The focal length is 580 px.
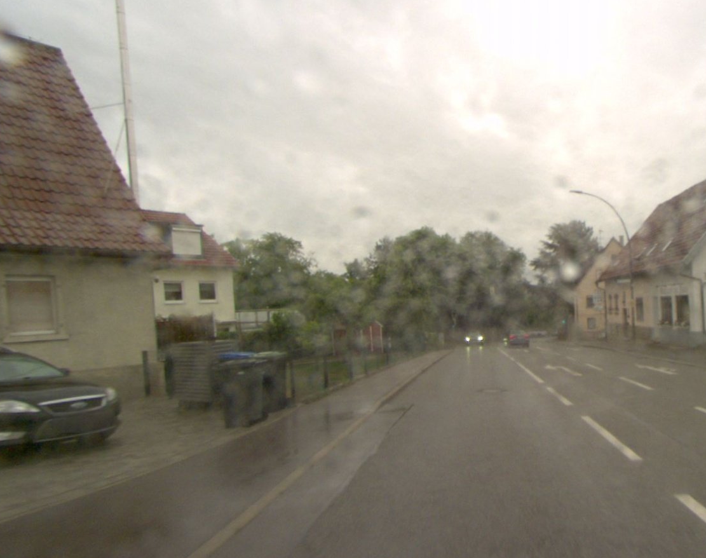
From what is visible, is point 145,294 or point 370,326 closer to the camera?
point 145,294

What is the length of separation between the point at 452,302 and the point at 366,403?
68.2 metres

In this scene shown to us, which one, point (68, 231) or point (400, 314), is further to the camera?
point (400, 314)

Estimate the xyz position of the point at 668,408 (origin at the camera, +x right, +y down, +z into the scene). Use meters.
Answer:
(5.86, 2.37, 9.55)

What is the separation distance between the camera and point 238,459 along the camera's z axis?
25.6 ft

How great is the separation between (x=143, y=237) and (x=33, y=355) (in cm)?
358

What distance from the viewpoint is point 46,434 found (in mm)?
7769

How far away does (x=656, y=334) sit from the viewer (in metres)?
32.5

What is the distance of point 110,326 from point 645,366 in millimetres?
16497

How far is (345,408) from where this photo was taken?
11362 mm

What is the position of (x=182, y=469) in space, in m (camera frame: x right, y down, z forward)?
(-1.93, 2.32, 7.43)

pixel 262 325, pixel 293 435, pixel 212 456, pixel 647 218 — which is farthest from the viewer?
pixel 647 218

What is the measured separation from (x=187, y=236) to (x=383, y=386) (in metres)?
23.3

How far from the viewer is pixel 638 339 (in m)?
36.3

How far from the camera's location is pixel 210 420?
36.2 feet

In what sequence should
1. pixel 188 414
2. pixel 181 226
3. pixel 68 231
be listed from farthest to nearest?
pixel 181 226 → pixel 68 231 → pixel 188 414

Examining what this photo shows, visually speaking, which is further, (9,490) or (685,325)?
(685,325)

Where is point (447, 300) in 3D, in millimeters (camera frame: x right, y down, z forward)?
(13637, 3010, 78035)

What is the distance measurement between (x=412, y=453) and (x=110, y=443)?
4.39m

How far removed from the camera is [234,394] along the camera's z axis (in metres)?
9.52

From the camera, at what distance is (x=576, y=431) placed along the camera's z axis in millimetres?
8058

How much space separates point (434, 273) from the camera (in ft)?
260

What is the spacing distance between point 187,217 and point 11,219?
2711 centimetres
